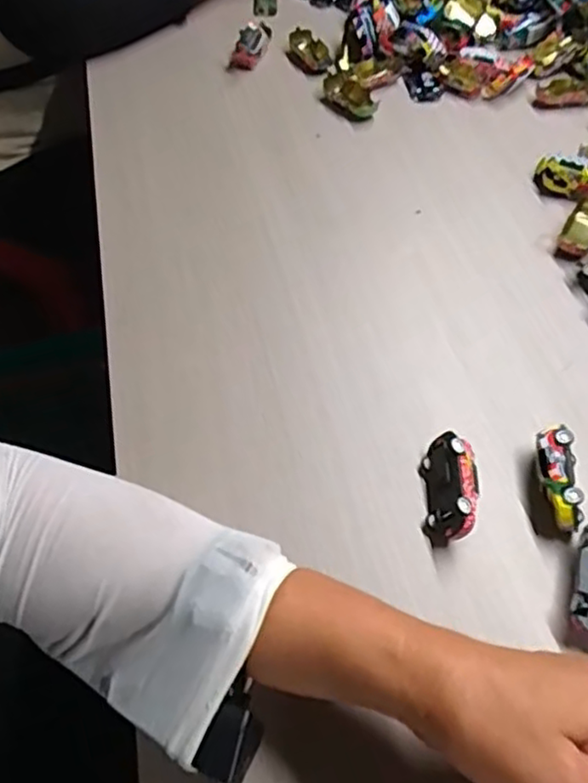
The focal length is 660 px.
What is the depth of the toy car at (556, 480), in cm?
39.5
